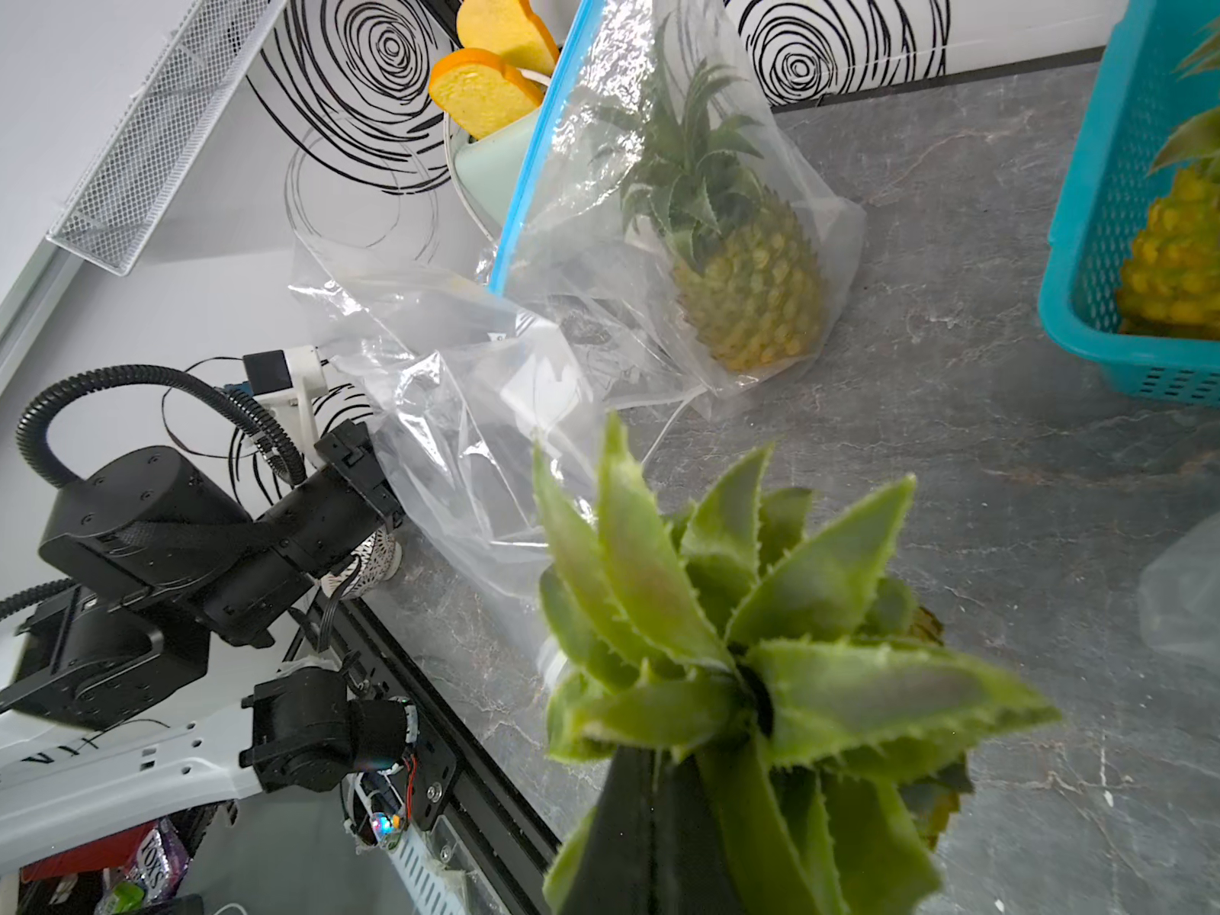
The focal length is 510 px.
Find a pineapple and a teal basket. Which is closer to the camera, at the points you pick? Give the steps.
Pineapple: at (744, 271), depth ≈ 35.7 cm
Teal basket: at (1115, 166), depth ≈ 28.1 cm
Compare the depths: 28.1 < 35.7
Closer: teal basket
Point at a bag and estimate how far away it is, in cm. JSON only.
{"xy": [678, 223], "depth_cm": 31.8}
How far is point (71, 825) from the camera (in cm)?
36.9
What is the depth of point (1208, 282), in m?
0.232
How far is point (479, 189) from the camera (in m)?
0.625
